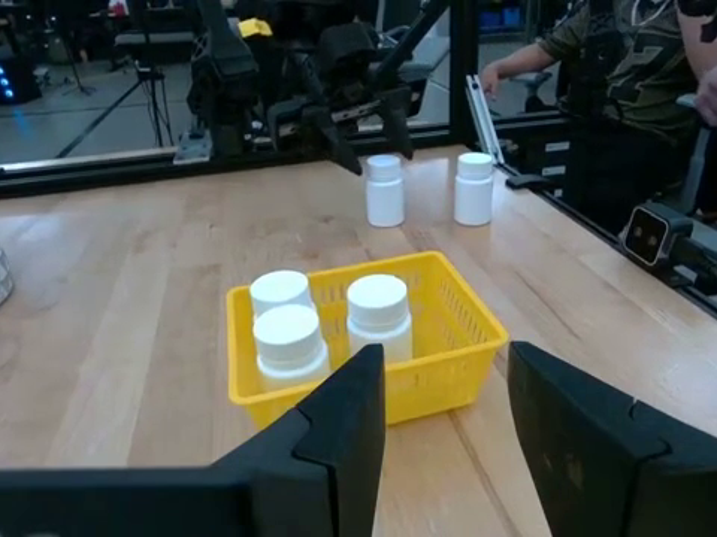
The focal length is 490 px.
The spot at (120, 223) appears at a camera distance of 0.573 metres.
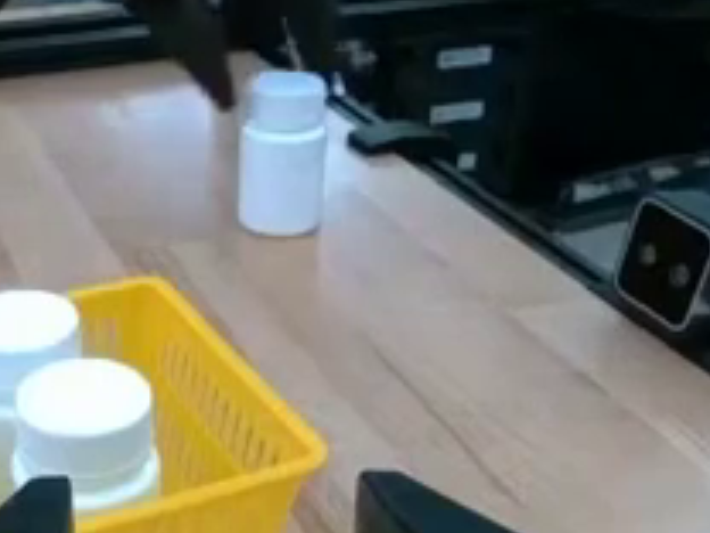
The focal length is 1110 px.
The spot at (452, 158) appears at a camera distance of 0.636 metres.
